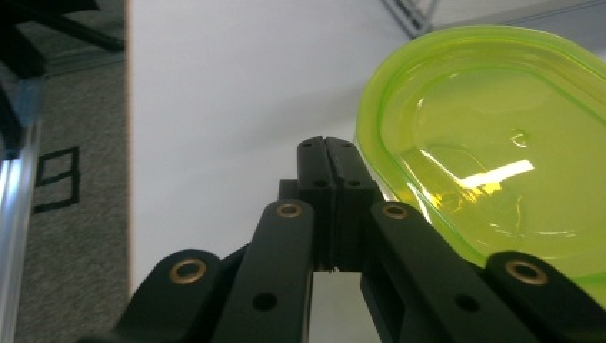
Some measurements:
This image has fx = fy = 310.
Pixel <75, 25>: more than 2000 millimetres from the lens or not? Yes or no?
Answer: no
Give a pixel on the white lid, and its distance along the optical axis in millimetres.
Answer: white lid not found
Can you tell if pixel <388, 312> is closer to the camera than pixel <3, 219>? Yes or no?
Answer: yes
